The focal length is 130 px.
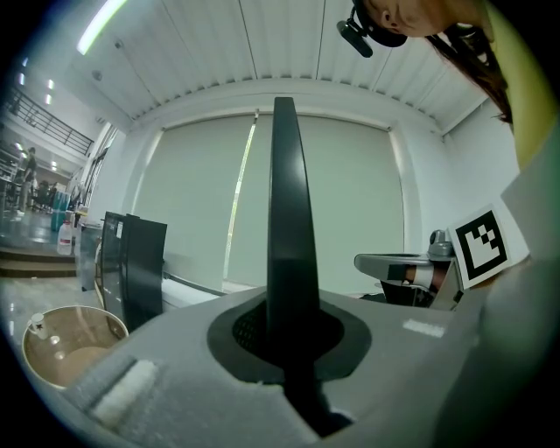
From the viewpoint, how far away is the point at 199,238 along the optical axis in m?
1.183

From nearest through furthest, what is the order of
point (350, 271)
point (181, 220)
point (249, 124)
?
point (350, 271) < point (181, 220) < point (249, 124)

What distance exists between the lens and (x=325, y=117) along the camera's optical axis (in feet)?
4.372

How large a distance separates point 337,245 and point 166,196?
197.4cm

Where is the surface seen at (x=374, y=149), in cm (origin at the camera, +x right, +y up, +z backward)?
(108.4, 84.6, -124.9)

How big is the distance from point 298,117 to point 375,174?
3.667 ft

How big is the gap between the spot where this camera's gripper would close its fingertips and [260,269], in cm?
108.3

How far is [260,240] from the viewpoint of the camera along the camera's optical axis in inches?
45.27

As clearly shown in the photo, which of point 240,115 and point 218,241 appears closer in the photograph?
point 218,241

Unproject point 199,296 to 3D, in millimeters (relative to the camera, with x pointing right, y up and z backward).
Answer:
(-804, -734, -1065)

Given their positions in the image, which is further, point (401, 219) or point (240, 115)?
point (240, 115)

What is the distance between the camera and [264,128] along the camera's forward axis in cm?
135.7

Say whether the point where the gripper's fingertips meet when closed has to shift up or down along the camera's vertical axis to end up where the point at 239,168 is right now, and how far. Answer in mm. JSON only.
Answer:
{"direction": "up", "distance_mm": 602}

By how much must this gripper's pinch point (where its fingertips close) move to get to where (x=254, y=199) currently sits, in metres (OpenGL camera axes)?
(-0.272, 0.254, -1.103)

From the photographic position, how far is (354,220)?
1137 millimetres

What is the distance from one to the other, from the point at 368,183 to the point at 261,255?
1.277 meters

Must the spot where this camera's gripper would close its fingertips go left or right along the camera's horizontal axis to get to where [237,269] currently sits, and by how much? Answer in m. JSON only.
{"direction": "left", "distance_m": 0.411}

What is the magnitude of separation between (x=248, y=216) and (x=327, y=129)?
52.60 inches

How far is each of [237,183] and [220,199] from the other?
23.5cm

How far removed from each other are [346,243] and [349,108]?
1562 mm

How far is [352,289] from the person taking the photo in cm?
104.0

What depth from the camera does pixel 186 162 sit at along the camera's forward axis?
1354mm

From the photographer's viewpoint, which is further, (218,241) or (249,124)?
(249,124)

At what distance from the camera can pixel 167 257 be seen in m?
1.169

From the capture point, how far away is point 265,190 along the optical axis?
122.3 cm

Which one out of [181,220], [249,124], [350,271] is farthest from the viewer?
[249,124]

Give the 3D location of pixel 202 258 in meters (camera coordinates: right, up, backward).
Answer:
(-0.777, -0.365, -1.149)
